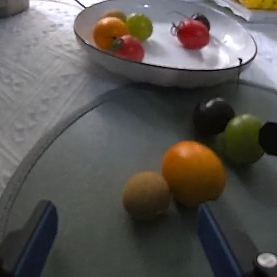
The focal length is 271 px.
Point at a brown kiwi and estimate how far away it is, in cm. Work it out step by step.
Position in the image: (147, 195)
Endpoints: (133, 175), (157, 217)
Apparent size = √((157 - 133)² + (217 - 175)²) = 48 px
Real size ≈ 2.4 cm
Depth = focal length · real size / apparent size = 271 · 2.4 / 48 = 13.5 cm
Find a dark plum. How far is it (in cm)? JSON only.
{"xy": [211, 115], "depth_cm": 16.9}
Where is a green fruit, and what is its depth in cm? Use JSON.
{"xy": [242, 138], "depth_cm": 14.9}
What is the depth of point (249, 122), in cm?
15.1
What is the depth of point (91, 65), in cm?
23.9
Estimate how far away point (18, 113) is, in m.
0.190
